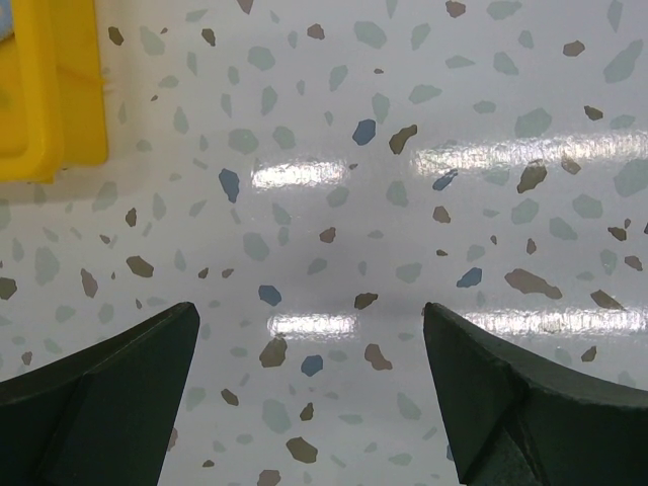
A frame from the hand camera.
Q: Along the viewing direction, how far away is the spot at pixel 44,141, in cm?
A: 19.9 centimeters
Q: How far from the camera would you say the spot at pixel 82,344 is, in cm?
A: 27.7 centimeters
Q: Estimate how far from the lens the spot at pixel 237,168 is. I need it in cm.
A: 24.6 centimeters
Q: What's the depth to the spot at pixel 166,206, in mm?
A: 257 millimeters
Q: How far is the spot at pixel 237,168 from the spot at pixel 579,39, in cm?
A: 20.2 centimeters
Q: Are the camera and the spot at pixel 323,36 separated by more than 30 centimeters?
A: nope
